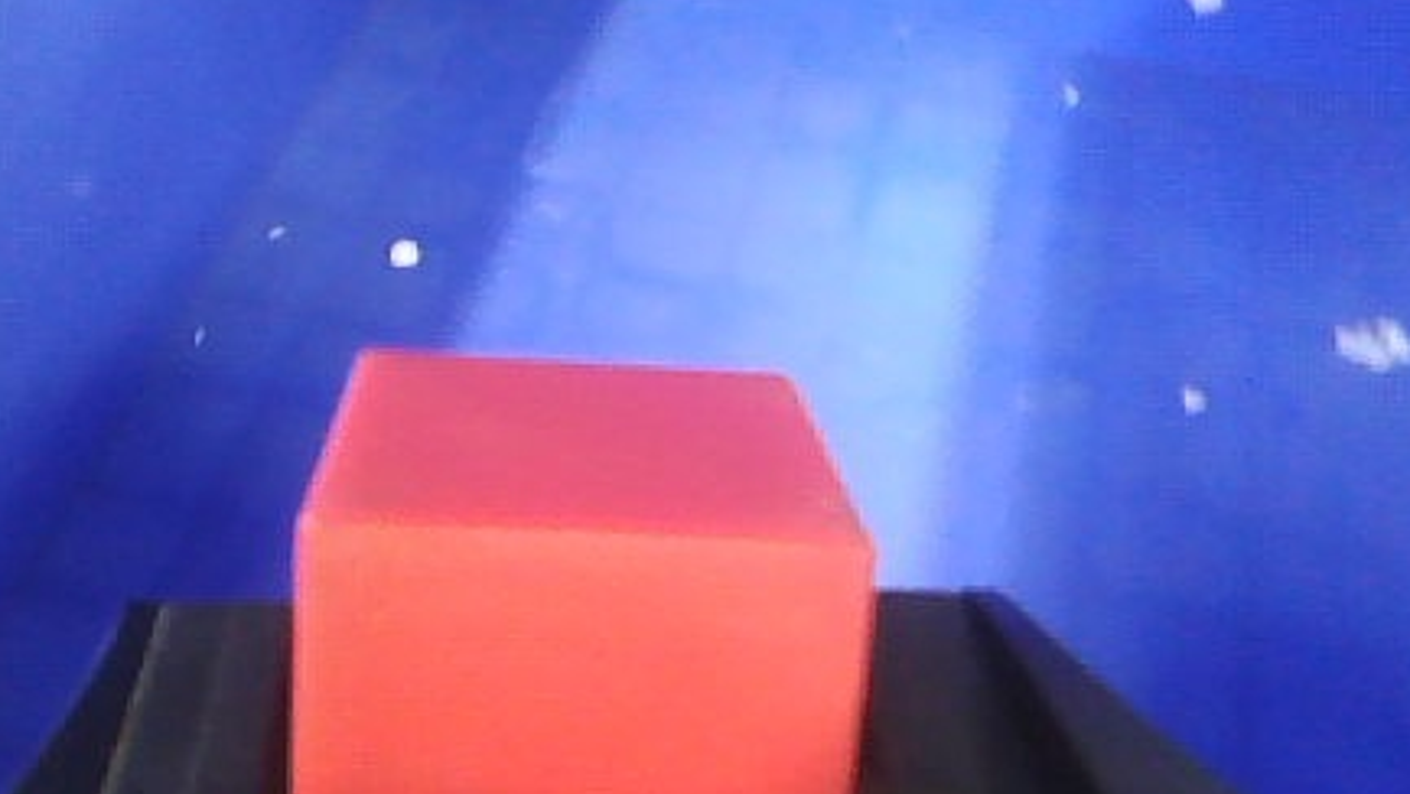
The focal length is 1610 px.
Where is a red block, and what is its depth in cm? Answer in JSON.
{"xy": [584, 603], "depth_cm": 9.5}
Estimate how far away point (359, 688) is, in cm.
9.7
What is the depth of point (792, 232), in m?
0.412
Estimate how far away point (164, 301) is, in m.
0.383
